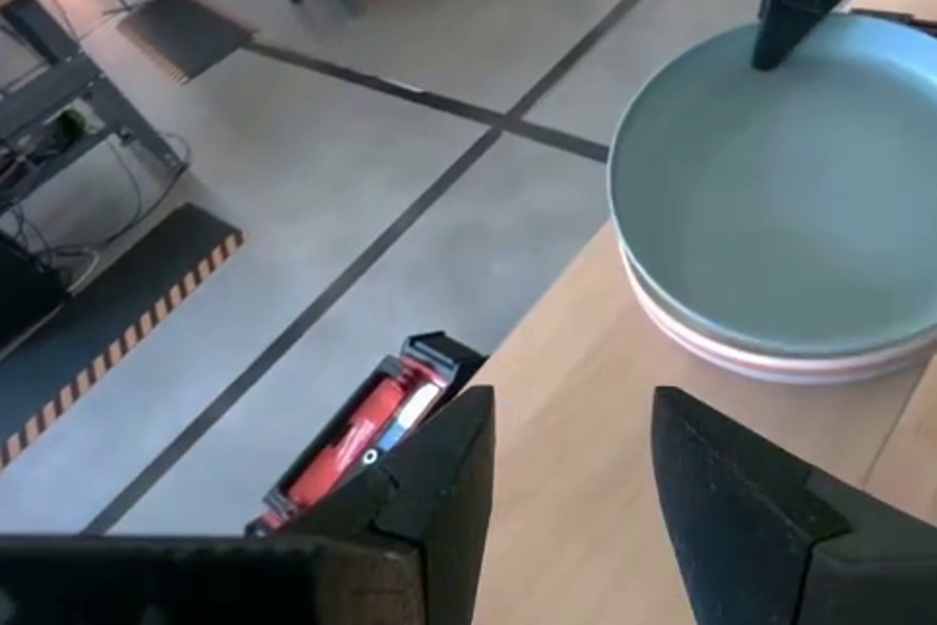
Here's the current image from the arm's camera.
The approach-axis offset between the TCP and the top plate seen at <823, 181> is 22 cm.
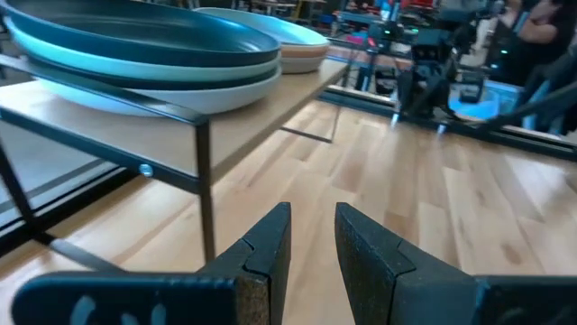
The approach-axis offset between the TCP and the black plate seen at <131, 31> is 21 cm.
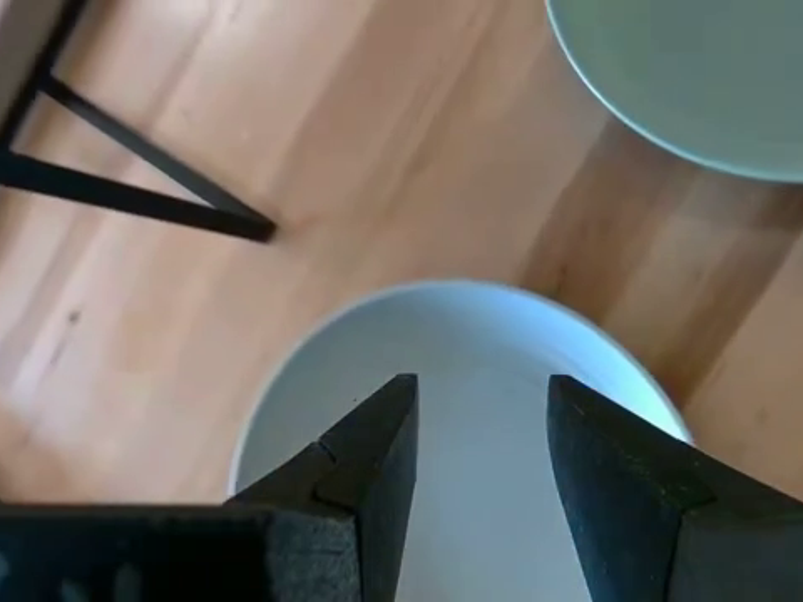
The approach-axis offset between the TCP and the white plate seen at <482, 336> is 12 cm.
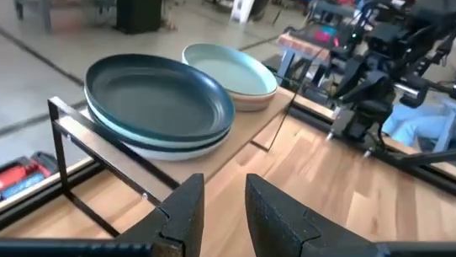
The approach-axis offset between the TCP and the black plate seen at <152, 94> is 29 cm.
